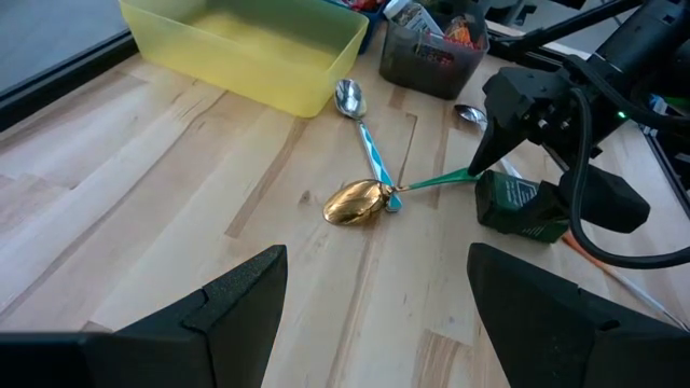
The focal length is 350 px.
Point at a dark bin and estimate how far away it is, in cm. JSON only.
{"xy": [429, 65], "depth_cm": 47.3}
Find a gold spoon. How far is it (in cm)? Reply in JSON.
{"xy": [356, 204], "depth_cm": 32.1}
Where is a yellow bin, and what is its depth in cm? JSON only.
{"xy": [233, 54], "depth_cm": 37.8}
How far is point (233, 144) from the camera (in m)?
0.36
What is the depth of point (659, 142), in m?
0.55
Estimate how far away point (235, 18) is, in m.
0.54
